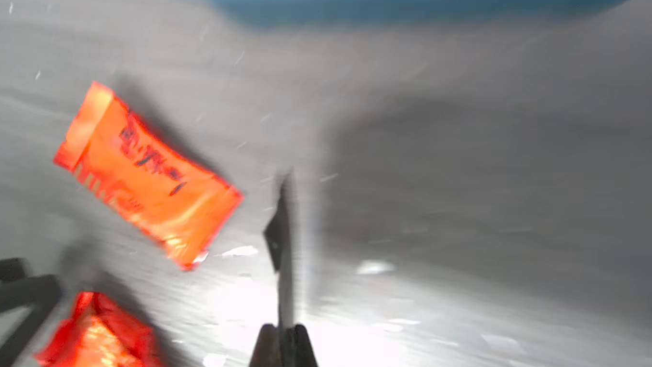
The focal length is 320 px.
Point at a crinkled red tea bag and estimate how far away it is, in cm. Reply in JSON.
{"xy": [163, 194], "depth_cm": 17.8}
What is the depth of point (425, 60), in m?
0.166
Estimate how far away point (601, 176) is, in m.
0.145
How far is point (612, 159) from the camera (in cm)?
14.5
